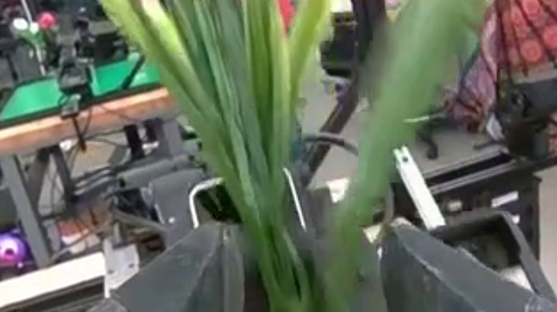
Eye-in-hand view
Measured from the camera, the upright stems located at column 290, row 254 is 0.137 m away.
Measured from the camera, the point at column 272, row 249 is 0.139 m away.
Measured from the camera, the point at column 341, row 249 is 0.134 m away.
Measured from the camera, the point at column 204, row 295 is 0.083 m away.
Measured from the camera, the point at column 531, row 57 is 2.840 m away.
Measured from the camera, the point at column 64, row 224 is 2.483 m away.
